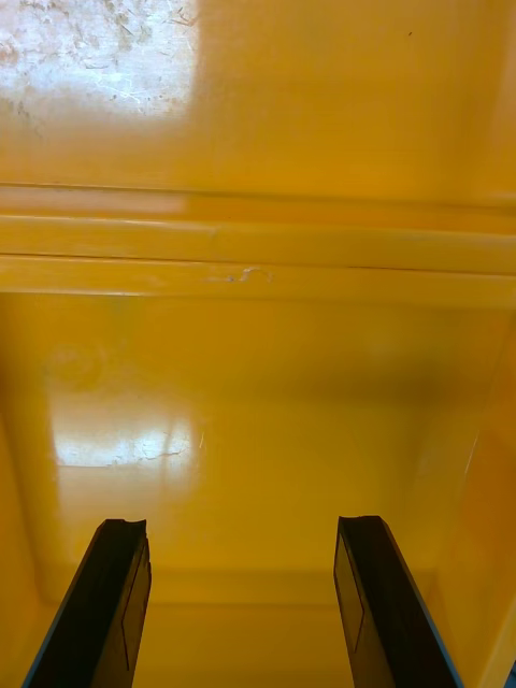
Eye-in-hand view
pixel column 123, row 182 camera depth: 21 centimeters
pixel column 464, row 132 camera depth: 20 centimeters
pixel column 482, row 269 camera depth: 16 centimeters
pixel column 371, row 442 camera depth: 27 centimeters
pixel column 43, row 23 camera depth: 18 centimeters
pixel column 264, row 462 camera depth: 27 centimeters
